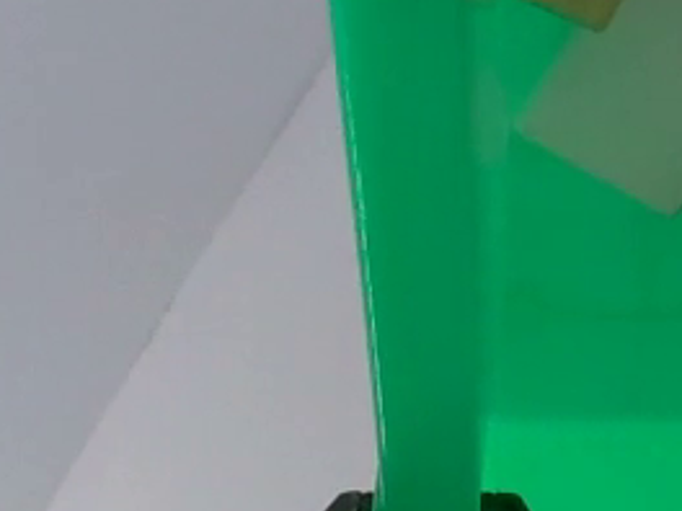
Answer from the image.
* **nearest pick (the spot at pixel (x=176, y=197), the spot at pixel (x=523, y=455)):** the spot at pixel (x=523, y=455)
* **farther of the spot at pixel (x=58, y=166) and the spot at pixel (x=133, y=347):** the spot at pixel (x=133, y=347)
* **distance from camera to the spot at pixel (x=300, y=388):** 605 millimetres
